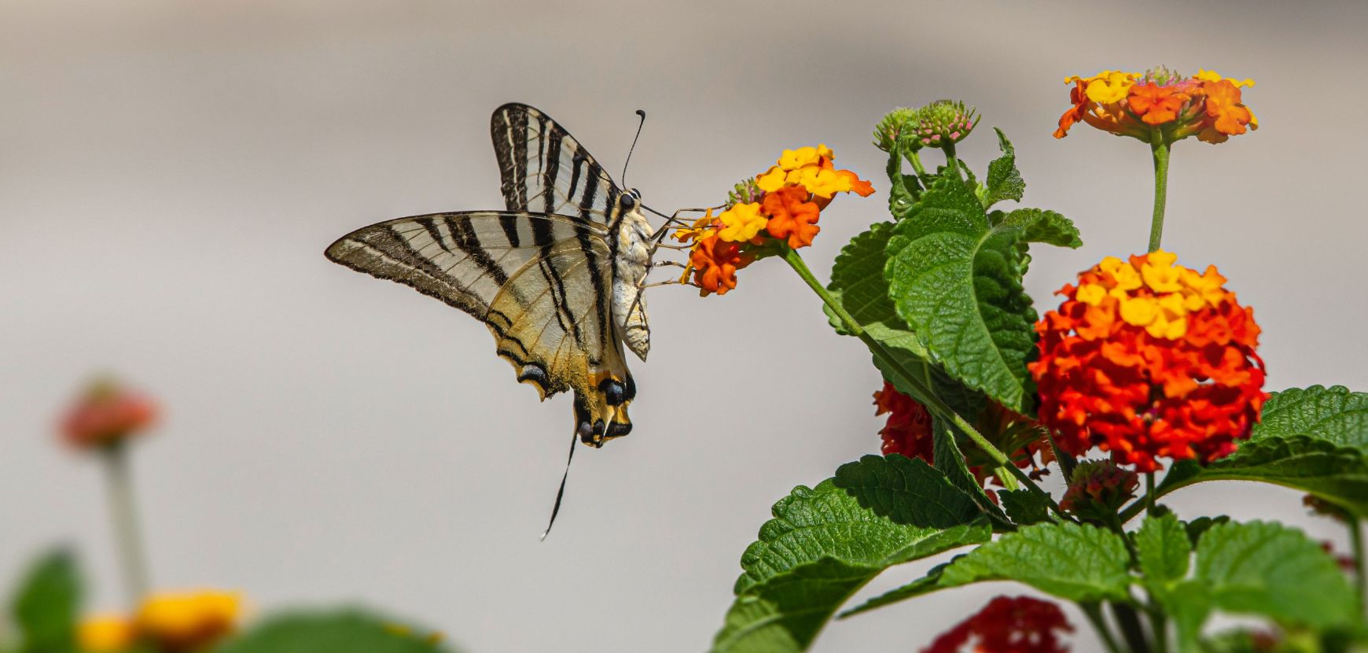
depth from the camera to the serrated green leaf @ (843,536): 0.239 metres
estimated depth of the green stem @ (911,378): 0.239 metres
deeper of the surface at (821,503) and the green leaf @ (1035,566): the surface at (821,503)
